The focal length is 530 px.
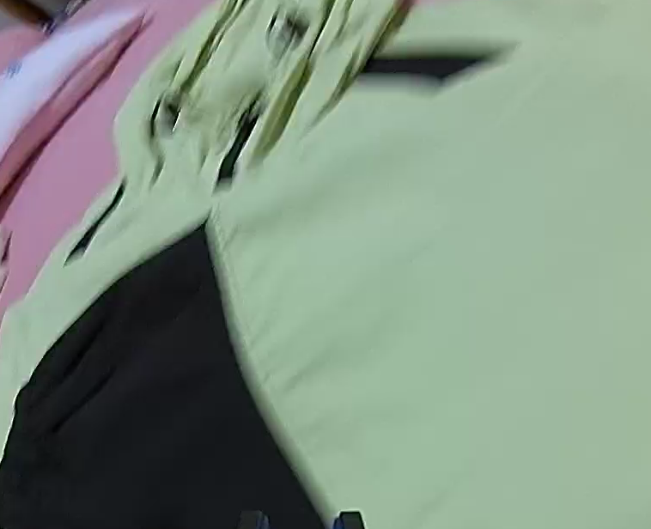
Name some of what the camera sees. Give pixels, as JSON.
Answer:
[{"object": "black sleeve", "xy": [132, 416]}]

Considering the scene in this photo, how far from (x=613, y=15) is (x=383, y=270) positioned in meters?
0.171

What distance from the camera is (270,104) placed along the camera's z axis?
0.301 metres

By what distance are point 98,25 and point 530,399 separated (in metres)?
0.802

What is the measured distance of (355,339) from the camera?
18.6 centimetres

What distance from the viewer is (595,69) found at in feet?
0.639

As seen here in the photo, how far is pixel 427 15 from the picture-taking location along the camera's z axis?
27.7cm

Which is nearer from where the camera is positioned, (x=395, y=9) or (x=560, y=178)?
(x=560, y=178)

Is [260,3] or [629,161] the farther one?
[260,3]

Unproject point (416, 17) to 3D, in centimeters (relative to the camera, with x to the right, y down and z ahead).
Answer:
(5.3, -14.6, 28.1)

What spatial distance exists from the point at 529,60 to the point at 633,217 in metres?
0.100

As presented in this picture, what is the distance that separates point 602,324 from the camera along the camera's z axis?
140 mm

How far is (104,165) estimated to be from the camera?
49.1cm

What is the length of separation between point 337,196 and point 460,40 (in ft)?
0.363

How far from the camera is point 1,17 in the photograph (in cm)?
183.2

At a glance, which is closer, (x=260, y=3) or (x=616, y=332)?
(x=616, y=332)

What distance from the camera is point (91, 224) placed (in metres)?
0.378

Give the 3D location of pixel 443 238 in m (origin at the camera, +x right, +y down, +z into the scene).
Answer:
(0.042, -0.010, 0.188)
